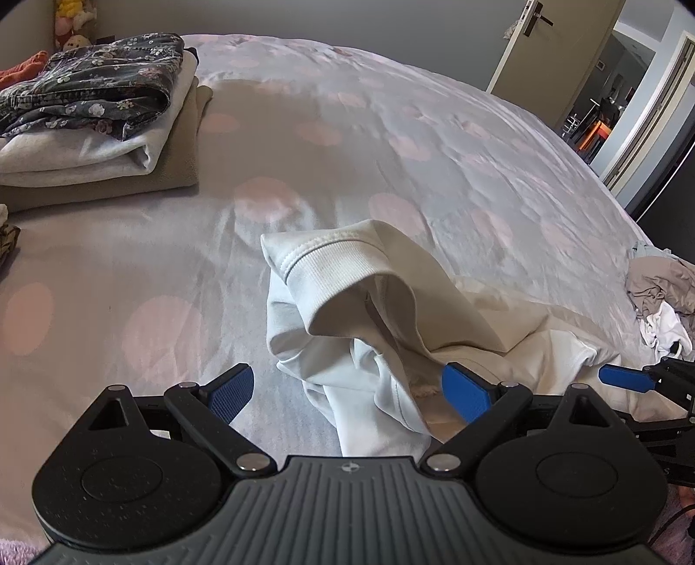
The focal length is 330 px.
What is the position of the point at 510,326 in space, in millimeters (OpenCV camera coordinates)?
(142, 32, 260)

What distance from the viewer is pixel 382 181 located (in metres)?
0.393

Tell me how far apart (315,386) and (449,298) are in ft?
0.343

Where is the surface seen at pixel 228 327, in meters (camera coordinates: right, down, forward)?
(-0.091, 0.028, 0.231)

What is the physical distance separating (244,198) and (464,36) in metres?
1.834

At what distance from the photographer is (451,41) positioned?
1.346 meters

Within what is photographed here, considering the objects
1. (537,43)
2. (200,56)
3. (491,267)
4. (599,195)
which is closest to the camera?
(491,267)

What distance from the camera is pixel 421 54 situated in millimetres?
1422

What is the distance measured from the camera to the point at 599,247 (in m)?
0.486

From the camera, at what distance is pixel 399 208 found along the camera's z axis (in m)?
0.369

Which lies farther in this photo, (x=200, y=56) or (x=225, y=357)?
(x=200, y=56)

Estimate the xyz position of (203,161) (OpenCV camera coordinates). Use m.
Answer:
(-0.169, -0.150, 0.329)

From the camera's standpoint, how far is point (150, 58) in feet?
0.919

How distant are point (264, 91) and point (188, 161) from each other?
298 mm

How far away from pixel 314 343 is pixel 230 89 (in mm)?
512

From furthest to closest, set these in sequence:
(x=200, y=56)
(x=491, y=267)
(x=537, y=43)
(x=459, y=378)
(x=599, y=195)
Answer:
1. (x=537, y=43)
2. (x=599, y=195)
3. (x=200, y=56)
4. (x=491, y=267)
5. (x=459, y=378)

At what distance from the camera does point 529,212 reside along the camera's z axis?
466 millimetres

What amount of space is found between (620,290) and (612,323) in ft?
0.411

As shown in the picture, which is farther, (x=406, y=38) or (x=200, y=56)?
(x=406, y=38)

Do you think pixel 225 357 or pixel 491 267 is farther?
pixel 491 267

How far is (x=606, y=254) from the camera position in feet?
1.585

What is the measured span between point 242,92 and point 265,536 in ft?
1.946

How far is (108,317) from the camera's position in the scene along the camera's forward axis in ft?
0.666
